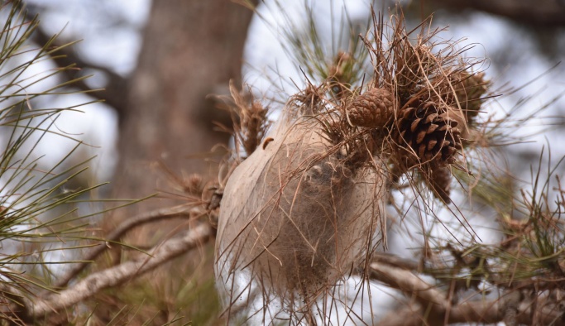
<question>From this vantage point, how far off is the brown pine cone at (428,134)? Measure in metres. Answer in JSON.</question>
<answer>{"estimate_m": 0.693}</answer>
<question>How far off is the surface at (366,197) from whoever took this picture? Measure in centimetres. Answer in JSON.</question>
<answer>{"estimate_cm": 75.2}</answer>
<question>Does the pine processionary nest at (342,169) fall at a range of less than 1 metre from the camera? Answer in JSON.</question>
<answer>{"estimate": true}</answer>
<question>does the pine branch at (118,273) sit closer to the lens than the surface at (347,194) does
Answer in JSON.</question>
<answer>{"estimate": false}</answer>
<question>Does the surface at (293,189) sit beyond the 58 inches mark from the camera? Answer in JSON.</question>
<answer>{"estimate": false}</answer>
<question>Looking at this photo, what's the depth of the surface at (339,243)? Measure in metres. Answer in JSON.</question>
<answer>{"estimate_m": 0.756}</answer>
